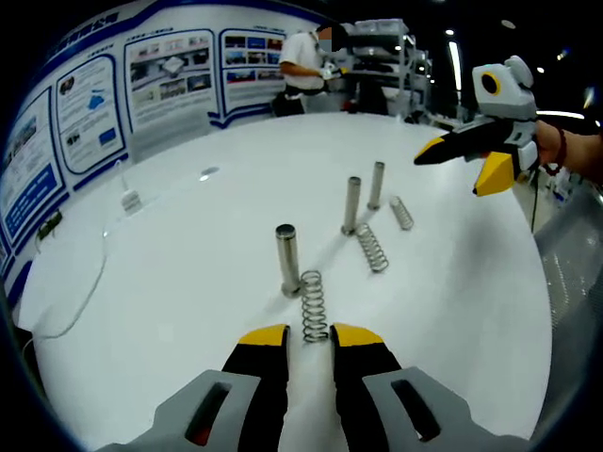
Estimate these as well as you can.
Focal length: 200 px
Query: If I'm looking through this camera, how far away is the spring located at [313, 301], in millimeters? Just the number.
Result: 140
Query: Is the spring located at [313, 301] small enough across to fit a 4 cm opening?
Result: Yep.
